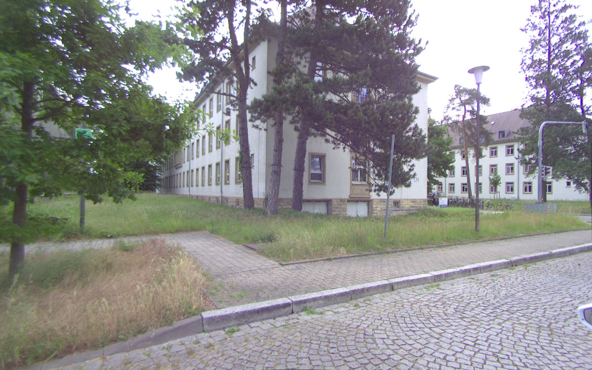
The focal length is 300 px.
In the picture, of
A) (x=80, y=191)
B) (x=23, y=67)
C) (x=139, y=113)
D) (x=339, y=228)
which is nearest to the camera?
(x=23, y=67)

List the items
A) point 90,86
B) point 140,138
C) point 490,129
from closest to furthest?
point 90,86 < point 140,138 < point 490,129

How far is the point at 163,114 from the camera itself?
16.6ft

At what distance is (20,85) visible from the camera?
484 centimetres

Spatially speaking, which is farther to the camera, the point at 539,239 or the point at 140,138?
the point at 539,239

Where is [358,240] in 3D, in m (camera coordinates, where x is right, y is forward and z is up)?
(1.51, 7.61, -1.30)

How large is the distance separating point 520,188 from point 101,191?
6840cm

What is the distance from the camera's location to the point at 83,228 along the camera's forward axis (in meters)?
9.42

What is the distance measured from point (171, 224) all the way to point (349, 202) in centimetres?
1629

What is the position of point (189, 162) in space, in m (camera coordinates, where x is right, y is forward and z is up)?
(-14.68, 40.97, 3.15)

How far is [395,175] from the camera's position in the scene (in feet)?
51.8

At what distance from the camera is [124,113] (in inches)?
189

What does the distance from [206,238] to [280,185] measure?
12290mm

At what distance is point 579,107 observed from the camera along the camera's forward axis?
31.8m

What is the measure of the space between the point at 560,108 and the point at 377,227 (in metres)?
35.1

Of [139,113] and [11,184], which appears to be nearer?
[11,184]

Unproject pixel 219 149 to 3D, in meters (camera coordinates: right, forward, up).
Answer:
(-7.62, 29.17, 3.46)

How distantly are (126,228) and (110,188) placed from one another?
4.75 meters

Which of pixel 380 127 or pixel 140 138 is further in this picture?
pixel 380 127

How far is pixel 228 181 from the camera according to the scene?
2659 centimetres

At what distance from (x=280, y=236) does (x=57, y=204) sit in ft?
39.6

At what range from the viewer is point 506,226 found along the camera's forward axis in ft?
38.0

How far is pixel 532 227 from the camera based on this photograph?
11.7 meters
